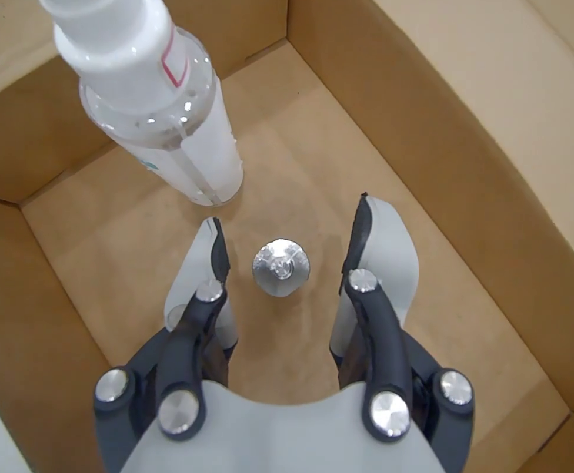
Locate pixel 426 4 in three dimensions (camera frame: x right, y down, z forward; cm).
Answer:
(7.1, -11.8, 12.7)

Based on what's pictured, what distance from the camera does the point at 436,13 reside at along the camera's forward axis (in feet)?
0.416

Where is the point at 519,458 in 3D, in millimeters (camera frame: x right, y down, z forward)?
(140, 136, 157)

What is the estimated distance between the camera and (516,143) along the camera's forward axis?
0.110 meters

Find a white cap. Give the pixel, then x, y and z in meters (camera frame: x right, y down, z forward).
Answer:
(112, 26), at (-0.035, -0.042, 0.053)

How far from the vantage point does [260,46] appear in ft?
0.568

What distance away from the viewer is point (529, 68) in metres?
0.144

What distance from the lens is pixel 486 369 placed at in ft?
0.535

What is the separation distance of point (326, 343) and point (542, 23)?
29.9 centimetres

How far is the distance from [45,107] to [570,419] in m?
0.342

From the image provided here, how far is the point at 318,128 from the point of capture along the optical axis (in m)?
0.176

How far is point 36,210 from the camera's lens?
0.165 meters

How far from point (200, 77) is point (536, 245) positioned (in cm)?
15.5

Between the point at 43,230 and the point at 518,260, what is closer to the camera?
the point at 518,260

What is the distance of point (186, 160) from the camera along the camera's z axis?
99mm

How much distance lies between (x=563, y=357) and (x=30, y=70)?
29.8 centimetres

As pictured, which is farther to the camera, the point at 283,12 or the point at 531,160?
the point at 283,12
